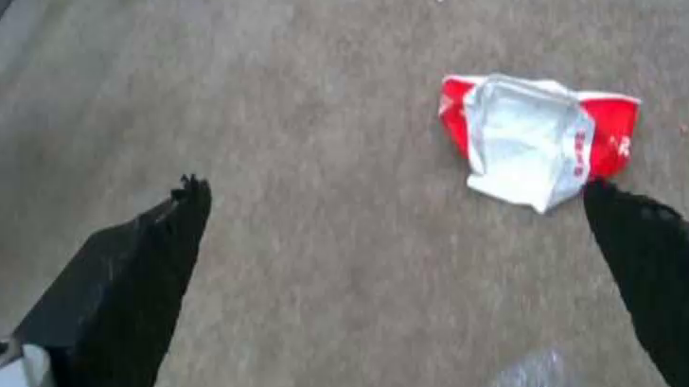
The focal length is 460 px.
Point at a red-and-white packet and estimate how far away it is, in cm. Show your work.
Location: (536, 139)
Opposite edges: (443, 126), (627, 163)
Apparent span = sqrt((627 - 443)**2 + (163 - 126)**2) = 188 px
Real span ~ 14.3 cm
Depth = focal length * real span / apparent span = 460 * 14.3 / 188 = 35.0 cm
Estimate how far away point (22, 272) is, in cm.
47.9
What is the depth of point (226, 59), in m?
0.54
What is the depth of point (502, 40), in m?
0.46
